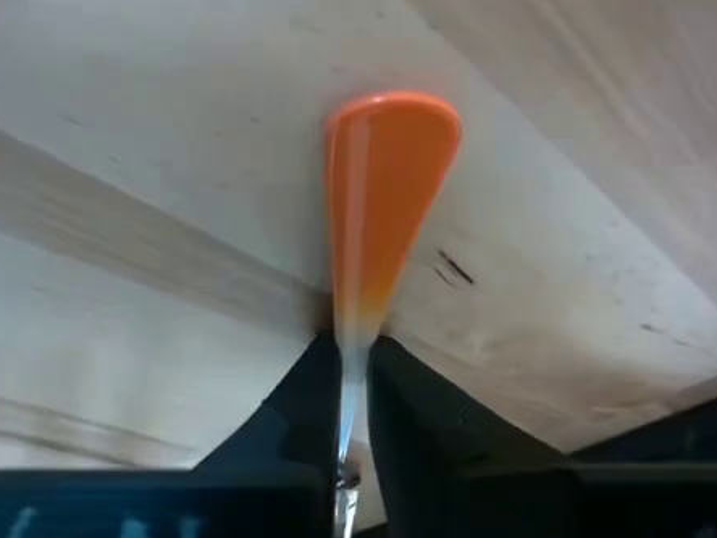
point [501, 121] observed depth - 6.4 centimeters
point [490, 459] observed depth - 6.2 centimeters
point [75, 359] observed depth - 8.8 centimeters
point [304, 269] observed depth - 8.0 centimeters
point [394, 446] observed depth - 8.2 centimeters
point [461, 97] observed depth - 6.2 centimeters
